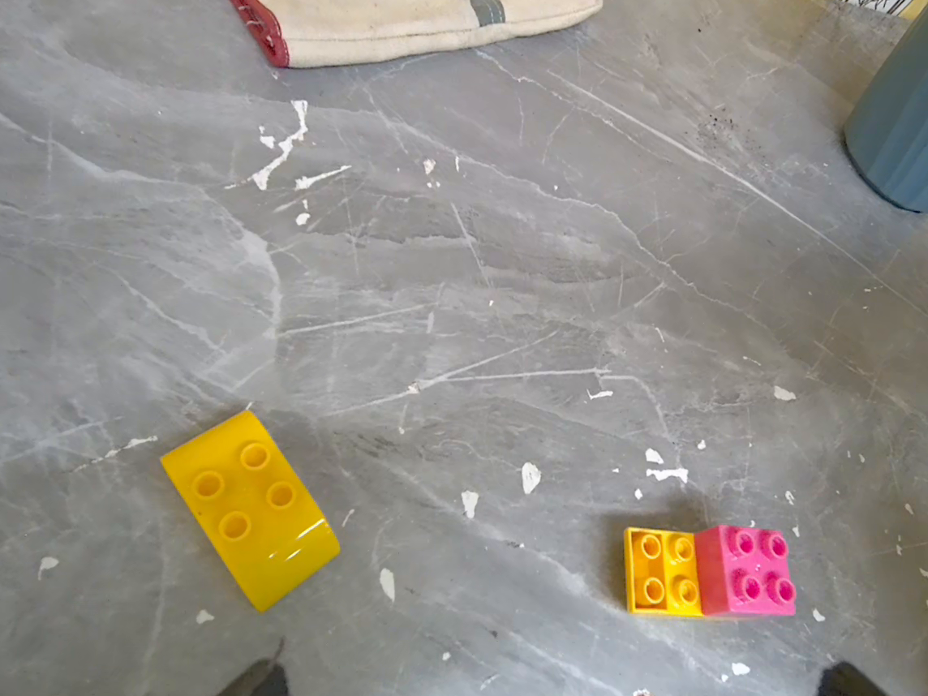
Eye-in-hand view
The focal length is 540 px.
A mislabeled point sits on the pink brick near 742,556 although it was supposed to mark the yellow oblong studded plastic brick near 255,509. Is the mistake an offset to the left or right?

Right.

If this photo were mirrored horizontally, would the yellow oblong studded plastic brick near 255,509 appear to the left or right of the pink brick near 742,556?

Right.

